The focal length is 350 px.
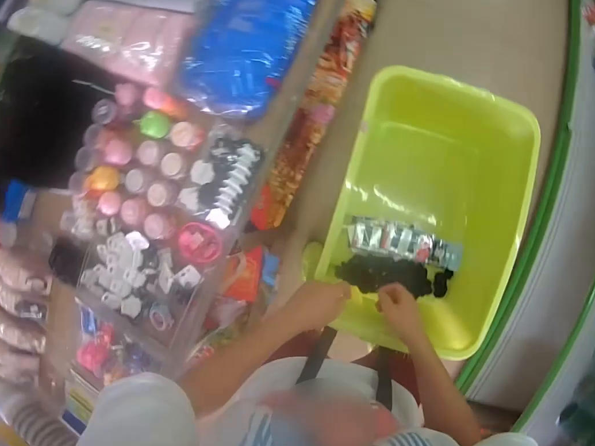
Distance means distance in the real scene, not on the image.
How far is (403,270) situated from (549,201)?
0.831 m

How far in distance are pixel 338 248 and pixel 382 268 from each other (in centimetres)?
13.2

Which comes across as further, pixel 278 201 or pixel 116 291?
pixel 278 201

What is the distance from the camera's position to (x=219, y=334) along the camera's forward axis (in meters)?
1.302

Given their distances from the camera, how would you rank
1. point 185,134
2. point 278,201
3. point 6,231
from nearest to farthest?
1. point 185,134
2. point 6,231
3. point 278,201

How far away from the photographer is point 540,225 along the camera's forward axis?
1201 millimetres

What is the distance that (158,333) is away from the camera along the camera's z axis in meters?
0.734

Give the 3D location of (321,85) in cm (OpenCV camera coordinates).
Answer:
(9.3, -49.5, 120.7)

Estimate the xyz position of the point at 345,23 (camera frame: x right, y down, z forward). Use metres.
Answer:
(0.195, -0.741, 1.161)

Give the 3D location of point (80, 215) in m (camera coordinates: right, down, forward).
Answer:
(-0.536, -0.003, 0.758)

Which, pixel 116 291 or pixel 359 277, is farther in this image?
pixel 359 277

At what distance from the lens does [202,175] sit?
708 mm

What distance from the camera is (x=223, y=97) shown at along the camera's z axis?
26.03 inches

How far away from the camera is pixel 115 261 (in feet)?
2.407

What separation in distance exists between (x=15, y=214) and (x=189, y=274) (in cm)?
60.8

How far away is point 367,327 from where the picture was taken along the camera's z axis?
69.2cm

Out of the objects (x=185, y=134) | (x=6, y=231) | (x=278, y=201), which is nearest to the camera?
(x=185, y=134)

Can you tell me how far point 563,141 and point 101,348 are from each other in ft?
5.856

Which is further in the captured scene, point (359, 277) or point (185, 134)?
point (359, 277)

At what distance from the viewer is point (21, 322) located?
77.7 cm

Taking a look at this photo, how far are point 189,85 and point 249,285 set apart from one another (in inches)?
30.87

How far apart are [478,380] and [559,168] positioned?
0.927 m

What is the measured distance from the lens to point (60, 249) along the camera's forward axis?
2.450ft
